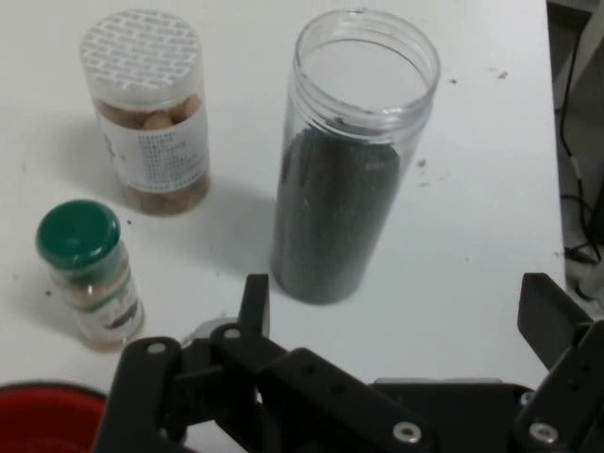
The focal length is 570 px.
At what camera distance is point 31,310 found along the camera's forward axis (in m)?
0.348

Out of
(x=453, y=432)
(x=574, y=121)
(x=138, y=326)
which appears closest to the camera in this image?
(x=453, y=432)

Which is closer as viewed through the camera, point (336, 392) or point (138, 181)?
point (336, 392)

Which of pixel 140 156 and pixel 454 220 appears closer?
pixel 140 156

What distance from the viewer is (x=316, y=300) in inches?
14.31

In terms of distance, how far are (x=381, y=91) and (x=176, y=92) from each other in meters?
0.117

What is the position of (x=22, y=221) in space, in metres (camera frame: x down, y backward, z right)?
(-0.003, -0.381, -0.185)

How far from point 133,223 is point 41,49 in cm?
18.8

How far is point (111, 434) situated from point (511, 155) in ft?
1.344

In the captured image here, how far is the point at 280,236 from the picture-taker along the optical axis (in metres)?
0.331

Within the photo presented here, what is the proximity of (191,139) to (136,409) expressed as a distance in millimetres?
251

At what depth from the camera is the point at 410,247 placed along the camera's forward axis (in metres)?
0.395

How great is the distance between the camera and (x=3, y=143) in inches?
16.25

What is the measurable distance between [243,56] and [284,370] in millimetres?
408

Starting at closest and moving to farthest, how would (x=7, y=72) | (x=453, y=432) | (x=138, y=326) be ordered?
1. (x=453, y=432)
2. (x=138, y=326)
3. (x=7, y=72)

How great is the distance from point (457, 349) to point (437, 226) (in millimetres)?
91

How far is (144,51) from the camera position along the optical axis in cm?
31.0

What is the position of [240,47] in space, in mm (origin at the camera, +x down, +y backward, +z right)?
(-152, -487, -53)

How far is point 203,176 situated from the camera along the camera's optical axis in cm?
38.5

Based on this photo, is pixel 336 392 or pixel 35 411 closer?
pixel 336 392

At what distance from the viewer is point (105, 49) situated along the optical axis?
0.307 m

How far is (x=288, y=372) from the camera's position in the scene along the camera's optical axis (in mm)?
114

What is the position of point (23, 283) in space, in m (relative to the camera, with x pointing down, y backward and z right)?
(0.036, -0.357, -0.173)
